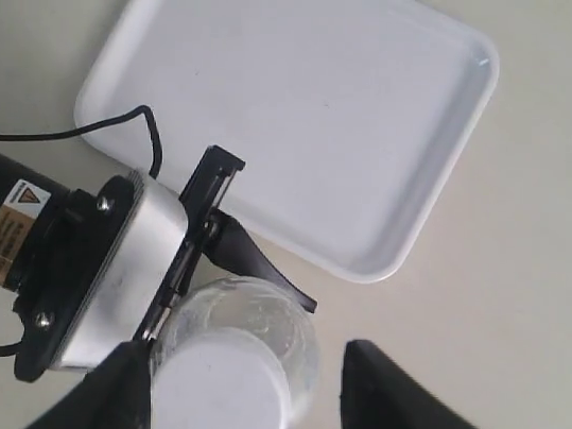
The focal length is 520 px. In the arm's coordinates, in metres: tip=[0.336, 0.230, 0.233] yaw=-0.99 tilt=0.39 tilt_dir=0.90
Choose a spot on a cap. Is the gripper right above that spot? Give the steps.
Cap: at (219, 404)
Where the gripper would land: (256, 359)
Error right in the picture ≈ -0.010 m
Error up in the picture ≈ -0.013 m
Picture right, in the arm's axes = (cos(yaw), sin(yaw)) = (cos(-0.99), sin(-0.99)) = (0.549, -0.836)
Picture up, in the arm's axes = (-sin(yaw), cos(yaw)) = (0.836, 0.549)
Move = error right × picture right + error up × picture up = -0.010 × (0.549, -0.836) + (-0.013) × (0.836, 0.549) = (-0.016, 0.001) m
Goal = tip + move = (0.336, 0.230) + (-0.016, 0.001) = (0.320, 0.231) m
Distance to move = √((-0.016)² + 0.001²) = 0.016 m
Lined up (within 0.02 m)? 0.016 < 0.02, so yes
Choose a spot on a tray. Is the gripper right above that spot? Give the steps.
Tray: at (296, 118)
Where the gripper would land: (256, 359)
Error right in the picture ≈ 0.009 m
Error up in the picture ≈ 0.122 m
Picture right, in the arm's axes = (cos(yaw), sin(yaw)) = (cos(-0.99), sin(-0.99)) = (0.549, -0.836)
Picture up, in the arm's axes = (-sin(yaw), cos(yaw)) = (0.836, 0.549)
Move = error right × picture right + error up × picture up = 0.009 × (0.549, -0.836) + 0.122 × (0.836, 0.549) = (0.107, 0.059) m
Goal = tip + move = (0.336, 0.230) + (0.107, 0.059) = (0.443, 0.289) m
Distance to move = √(0.107² + 0.059²) = 0.122 m
Lined up (within 0.02 m)? 0.122 ≥ 0.02, so no
